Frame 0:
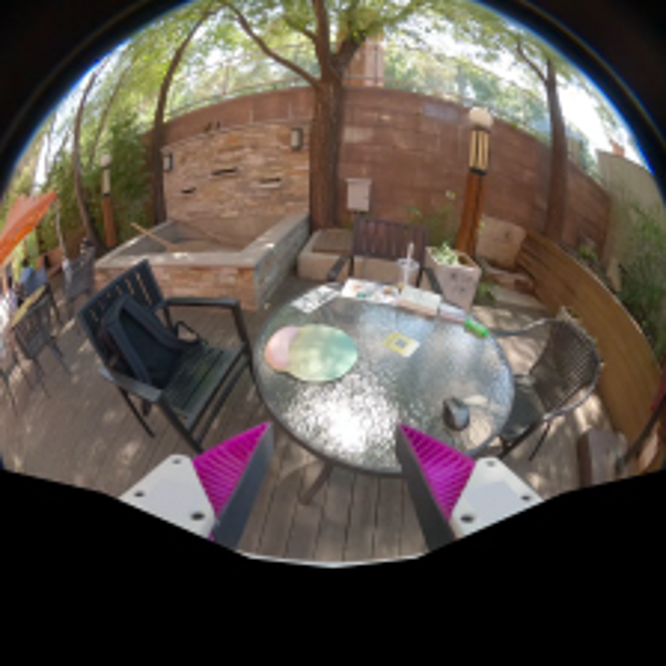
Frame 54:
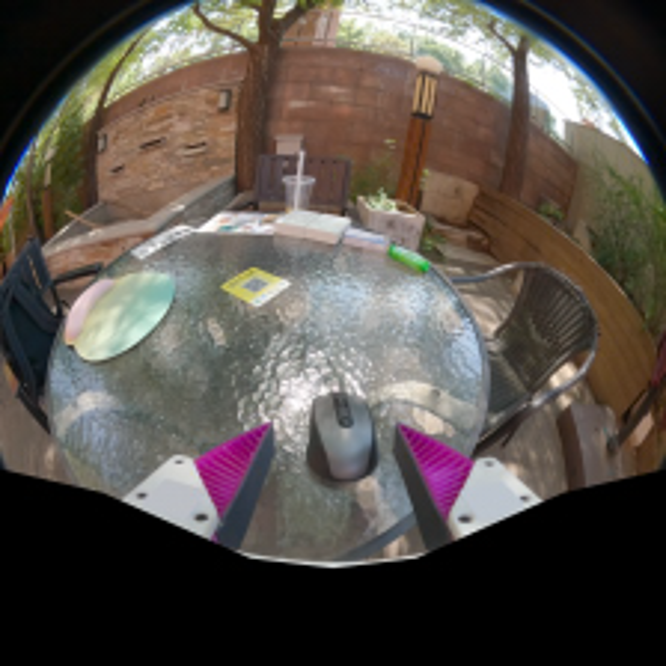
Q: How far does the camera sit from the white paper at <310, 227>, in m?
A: 0.55
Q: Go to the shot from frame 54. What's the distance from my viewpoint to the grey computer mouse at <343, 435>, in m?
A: 0.20
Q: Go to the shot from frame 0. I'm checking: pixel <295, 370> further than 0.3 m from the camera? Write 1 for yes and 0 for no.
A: 1
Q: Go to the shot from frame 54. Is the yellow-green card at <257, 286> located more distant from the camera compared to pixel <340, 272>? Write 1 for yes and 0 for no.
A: 0
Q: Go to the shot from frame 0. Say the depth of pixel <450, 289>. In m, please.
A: 2.05
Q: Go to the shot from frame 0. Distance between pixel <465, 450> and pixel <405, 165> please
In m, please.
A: 3.64
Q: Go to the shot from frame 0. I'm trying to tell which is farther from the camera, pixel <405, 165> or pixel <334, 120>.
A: pixel <405, 165>
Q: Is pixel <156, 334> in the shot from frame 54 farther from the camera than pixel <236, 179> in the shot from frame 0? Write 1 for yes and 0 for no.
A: 0
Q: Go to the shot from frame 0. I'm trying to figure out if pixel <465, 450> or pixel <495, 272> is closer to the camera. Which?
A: pixel <465, 450>
